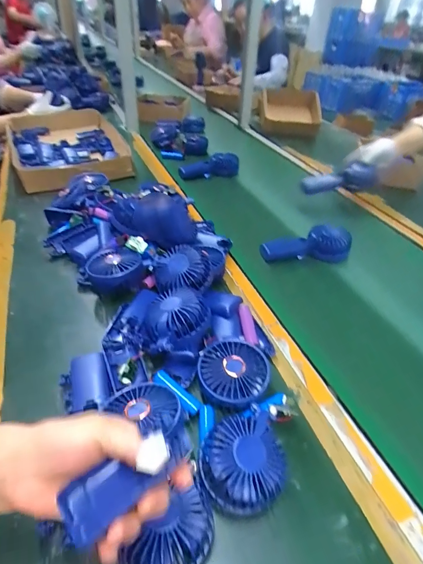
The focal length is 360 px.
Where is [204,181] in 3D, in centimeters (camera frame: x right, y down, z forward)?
(-1.9, -28.7, 102.2)

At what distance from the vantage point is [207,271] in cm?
55.5

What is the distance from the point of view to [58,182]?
93.9cm

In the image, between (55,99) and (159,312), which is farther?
(55,99)

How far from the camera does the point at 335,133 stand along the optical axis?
141.8cm

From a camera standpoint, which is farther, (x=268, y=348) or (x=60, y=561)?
(x=268, y=348)

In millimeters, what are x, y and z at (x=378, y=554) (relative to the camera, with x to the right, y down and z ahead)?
(151, 247, 323)

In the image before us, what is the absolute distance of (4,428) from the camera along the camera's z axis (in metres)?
0.267

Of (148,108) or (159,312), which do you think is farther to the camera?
(148,108)

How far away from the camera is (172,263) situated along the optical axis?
1.832 ft

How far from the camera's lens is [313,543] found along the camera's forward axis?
0.331 metres

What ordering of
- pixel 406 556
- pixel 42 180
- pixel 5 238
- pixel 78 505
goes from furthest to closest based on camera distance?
pixel 42 180 > pixel 5 238 > pixel 406 556 > pixel 78 505

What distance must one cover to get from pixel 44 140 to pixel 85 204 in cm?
76.8

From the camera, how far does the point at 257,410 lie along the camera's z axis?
15.59 inches

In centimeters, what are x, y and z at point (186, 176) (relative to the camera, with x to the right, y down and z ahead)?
(-7.3, -31.0, 105.3)

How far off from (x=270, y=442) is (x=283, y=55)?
2415 millimetres

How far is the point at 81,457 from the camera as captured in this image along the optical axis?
0.250 meters

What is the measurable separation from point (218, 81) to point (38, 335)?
2.360 metres

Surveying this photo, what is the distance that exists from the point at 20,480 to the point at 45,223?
675mm

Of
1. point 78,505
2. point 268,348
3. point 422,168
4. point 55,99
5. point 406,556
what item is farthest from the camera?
point 55,99

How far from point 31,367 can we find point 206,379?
0.820ft

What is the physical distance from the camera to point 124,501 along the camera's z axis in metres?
0.239

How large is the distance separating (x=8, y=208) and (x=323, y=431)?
2.855 ft
